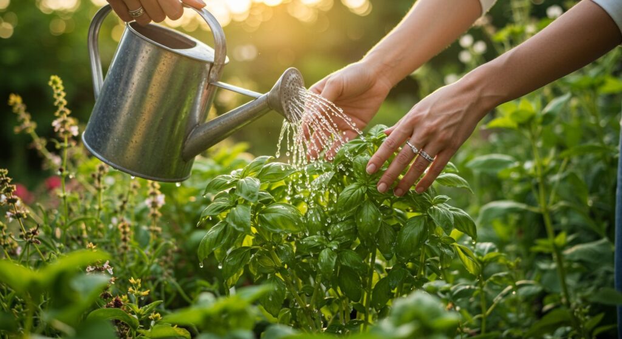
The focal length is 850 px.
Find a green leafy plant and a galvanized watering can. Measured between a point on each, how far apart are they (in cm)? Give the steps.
Green leafy plant: pixel (332, 237), depth ≈ 94.7 cm
Galvanized watering can: pixel (167, 100), depth ≈ 107.5 cm
Offset across the image ≈ 26.2 cm
Depth offset = 107.5 - 94.7 = 12.8 cm
Distance = √(offset across the image² + depth offset²) = √(26.2² + 12.8²) = 29.2 cm
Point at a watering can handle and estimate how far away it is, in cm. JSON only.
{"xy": [96, 49], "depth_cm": 117.3}
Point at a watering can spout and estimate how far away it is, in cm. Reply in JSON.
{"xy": [247, 112], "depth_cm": 107.5}
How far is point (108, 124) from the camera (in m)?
1.092
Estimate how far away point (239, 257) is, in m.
0.932
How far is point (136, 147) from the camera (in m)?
1.085
